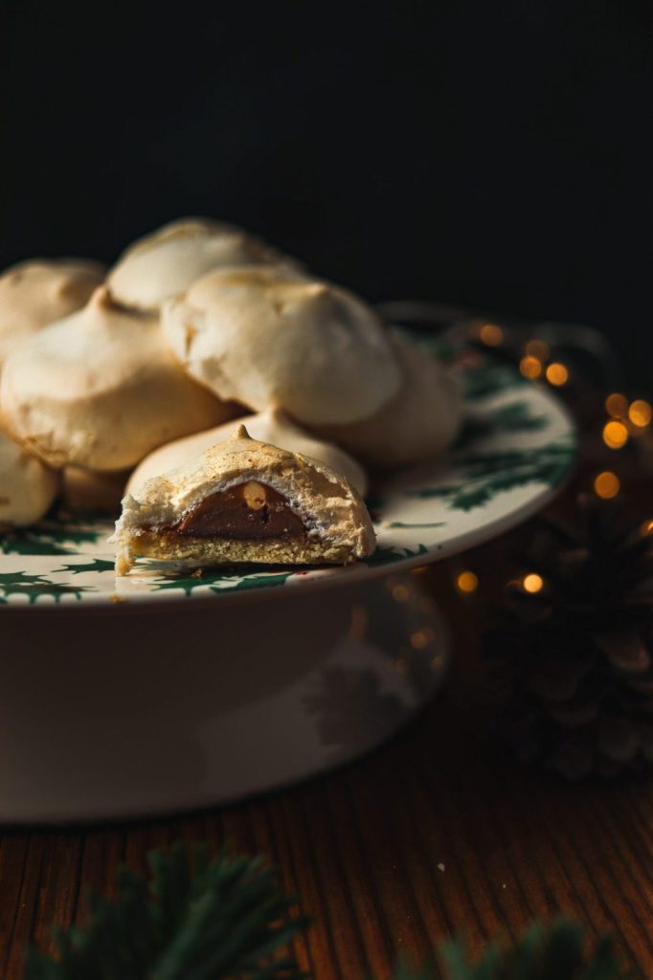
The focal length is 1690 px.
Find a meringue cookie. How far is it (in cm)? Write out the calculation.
Location: (244, 512)
Endpoints: (121, 516), (366, 509)
Apparent size = sqrt((366 - 121)^2 + (516 - 509)^2) = 245 px
Real size: about 5.2 cm
Distance = focal length * real size / apparent size = 1690 * 5.2 / 245 = 35.9 cm
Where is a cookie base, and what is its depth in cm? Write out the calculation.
Location: (226, 551)
Endpoints: (118, 548), (355, 555)
Apparent size = sqrt((355 - 118)^2 + (555 - 548)^2) = 237 px
Real size: about 5.0 cm
Distance = focal length * real size / apparent size = 1690 * 5.0 / 237 = 35.7 cm
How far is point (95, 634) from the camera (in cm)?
38.0
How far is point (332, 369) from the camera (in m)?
0.413
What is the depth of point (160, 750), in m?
0.387
